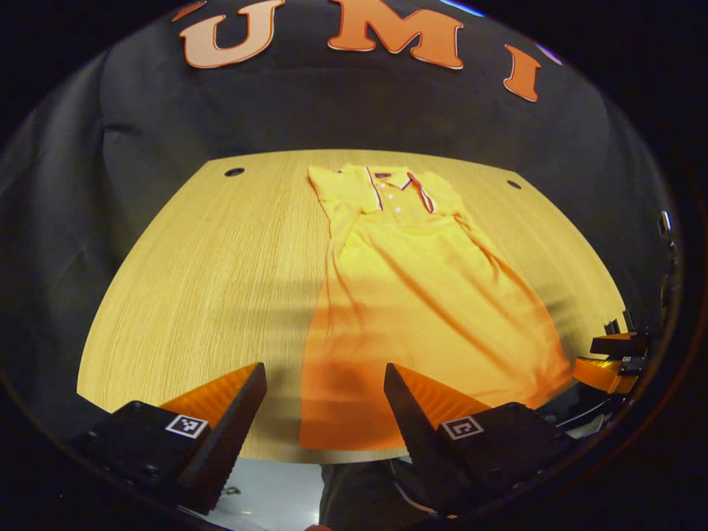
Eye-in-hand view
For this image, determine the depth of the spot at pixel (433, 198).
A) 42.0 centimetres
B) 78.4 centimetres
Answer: A
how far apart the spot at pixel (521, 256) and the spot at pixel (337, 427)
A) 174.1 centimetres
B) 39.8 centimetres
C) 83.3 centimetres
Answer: B
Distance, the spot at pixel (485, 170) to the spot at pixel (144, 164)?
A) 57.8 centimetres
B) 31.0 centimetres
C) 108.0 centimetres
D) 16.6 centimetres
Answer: C
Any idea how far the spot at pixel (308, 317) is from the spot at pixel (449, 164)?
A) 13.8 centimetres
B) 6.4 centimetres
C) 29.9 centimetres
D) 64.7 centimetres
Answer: D
